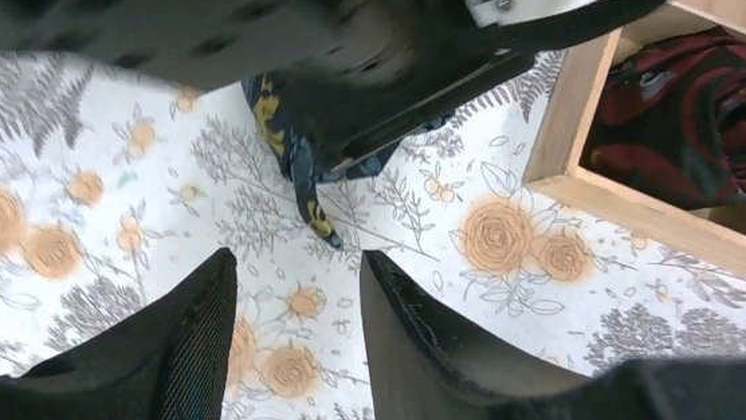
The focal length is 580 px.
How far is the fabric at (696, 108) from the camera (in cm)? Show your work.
True size ≈ 9.4 cm
Endpoints: (663, 199), (725, 30)
Size in pixels = sqrt((725 - 663)^2 + (199 - 30)^2) = 180 px
Depth = focal length * true size / size in pixels = 580 * 9.4 / 180 = 30.3 cm
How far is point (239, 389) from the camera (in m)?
0.317
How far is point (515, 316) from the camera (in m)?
0.332
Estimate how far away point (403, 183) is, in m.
0.338
